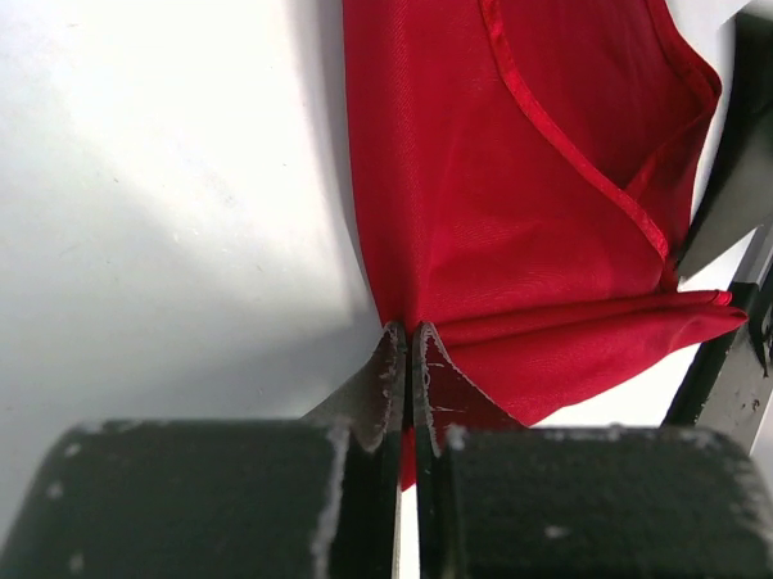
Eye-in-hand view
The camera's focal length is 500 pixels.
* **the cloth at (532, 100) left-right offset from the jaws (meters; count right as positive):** 0.045
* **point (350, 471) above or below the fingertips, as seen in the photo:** below
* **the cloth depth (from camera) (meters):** 0.184
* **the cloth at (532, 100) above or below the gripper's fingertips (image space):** above
